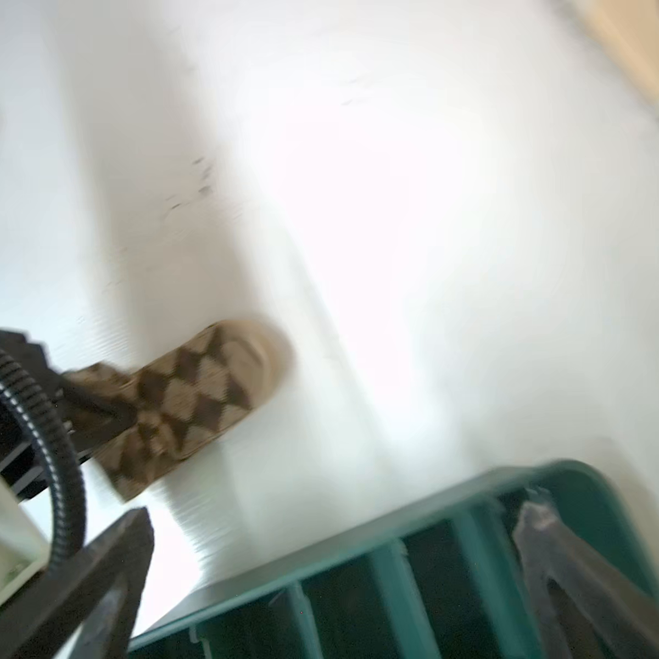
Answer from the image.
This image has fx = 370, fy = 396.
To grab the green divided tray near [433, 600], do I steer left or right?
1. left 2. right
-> 2
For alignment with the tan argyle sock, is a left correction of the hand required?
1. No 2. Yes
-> 2
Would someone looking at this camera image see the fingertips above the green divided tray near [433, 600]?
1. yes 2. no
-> 1
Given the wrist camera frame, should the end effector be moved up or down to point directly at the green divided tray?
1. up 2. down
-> 2
